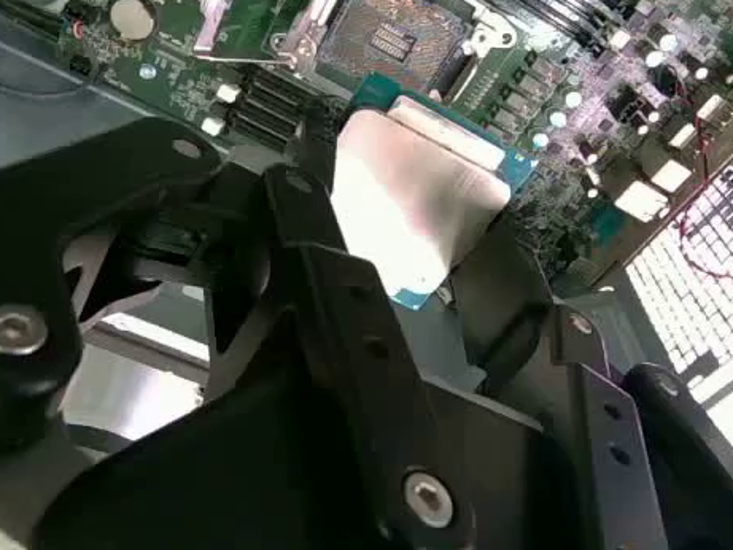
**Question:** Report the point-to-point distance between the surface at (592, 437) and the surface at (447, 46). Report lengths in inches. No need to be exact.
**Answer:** 10 inches

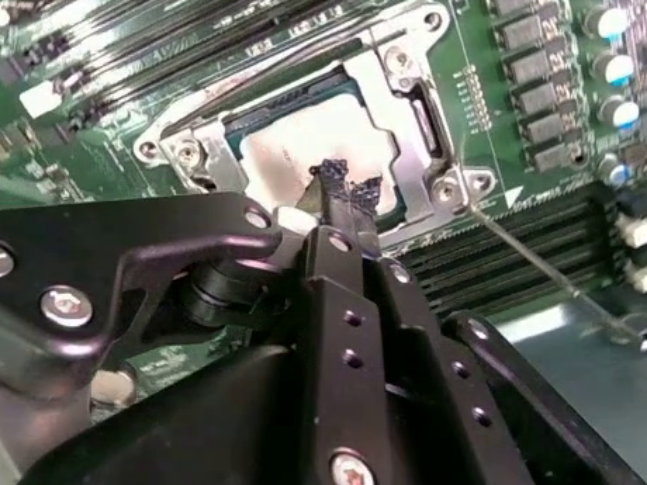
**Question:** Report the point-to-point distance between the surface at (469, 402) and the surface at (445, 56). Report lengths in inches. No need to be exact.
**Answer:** 4 inches

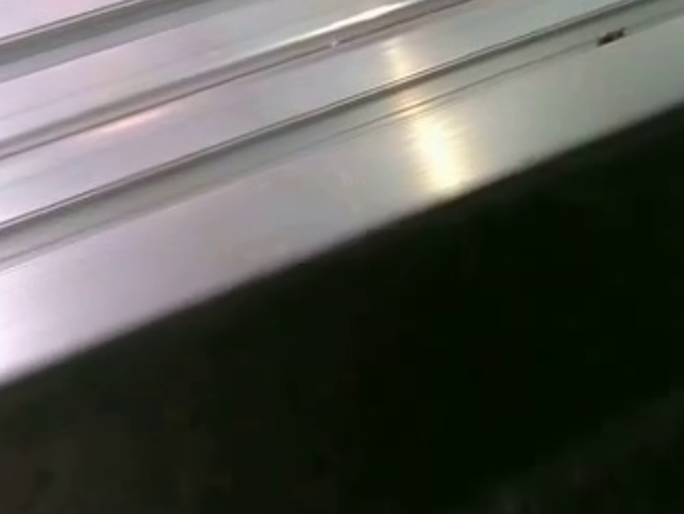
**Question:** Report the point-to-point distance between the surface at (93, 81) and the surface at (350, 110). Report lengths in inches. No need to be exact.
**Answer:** 2 inches

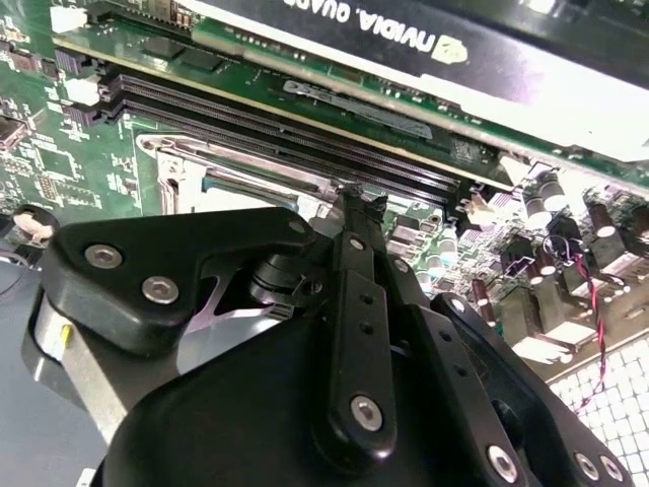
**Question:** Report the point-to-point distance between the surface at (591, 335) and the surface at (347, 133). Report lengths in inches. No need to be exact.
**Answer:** 6 inches

